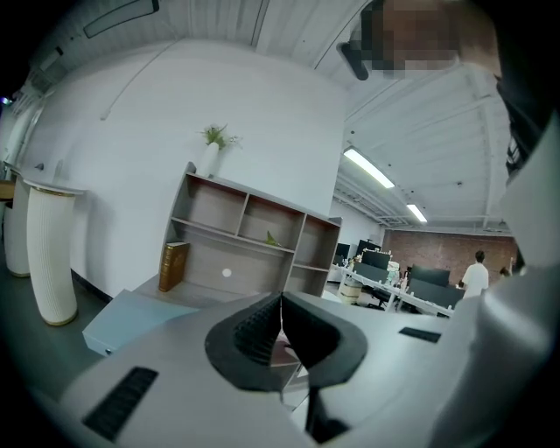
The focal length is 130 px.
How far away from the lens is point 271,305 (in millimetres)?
93

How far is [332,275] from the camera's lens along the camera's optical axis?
136.62 inches

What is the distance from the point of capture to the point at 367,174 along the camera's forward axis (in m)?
2.431

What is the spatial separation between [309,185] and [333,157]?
0.346 m

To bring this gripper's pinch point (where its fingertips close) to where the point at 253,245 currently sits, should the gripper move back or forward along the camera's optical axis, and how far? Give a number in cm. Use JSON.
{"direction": "forward", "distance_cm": 60.1}

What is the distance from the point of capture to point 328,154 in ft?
2.854

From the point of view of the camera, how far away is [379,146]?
162.8 centimetres

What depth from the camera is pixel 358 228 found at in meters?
4.202

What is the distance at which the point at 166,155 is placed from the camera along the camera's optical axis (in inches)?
22.05

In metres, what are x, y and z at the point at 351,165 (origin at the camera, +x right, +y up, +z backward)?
(1.492, 1.257, -2.376)

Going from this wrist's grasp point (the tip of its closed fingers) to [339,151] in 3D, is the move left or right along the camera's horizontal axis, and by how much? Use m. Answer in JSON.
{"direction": "right", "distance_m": 0.466}

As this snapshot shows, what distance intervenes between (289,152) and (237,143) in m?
0.322

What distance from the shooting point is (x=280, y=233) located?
764 millimetres

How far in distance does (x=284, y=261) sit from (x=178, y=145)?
0.913 meters

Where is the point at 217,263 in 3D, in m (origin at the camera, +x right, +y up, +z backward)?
(-0.330, -0.200, -0.660)

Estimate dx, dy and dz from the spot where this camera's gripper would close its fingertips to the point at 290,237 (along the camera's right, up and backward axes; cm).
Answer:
(5.7, -0.9, -63.9)

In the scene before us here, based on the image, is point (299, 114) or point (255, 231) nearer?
point (255, 231)

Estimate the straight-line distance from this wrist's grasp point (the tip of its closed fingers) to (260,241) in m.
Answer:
0.547

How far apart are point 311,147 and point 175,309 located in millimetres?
1122

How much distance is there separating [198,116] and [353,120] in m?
1.912

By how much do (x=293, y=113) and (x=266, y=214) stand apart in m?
0.777

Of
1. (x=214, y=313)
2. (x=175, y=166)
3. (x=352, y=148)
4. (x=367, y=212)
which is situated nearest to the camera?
(x=214, y=313)

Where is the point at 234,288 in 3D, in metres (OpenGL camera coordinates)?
(-0.248, -0.350, -0.689)

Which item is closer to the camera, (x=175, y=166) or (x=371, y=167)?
(x=175, y=166)

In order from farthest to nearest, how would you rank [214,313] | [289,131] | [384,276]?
1. [384,276]
2. [289,131]
3. [214,313]

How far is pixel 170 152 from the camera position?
0.565 meters
